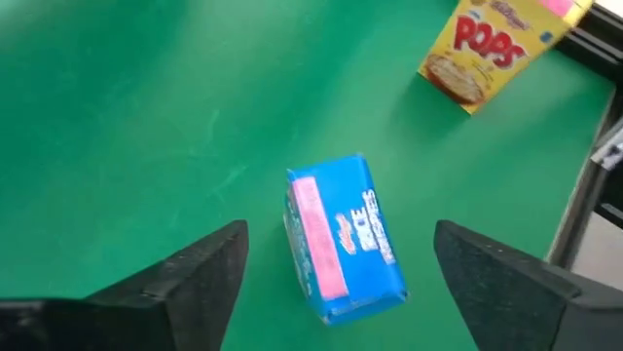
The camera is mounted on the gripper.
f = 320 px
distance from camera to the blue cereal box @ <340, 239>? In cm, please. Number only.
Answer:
13.8
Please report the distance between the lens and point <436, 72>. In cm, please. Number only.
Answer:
31.2
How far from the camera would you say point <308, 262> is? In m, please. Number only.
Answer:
0.148
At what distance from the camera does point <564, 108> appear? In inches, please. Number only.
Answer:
13.3
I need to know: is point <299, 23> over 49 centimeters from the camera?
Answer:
no
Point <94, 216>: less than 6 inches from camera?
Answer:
no
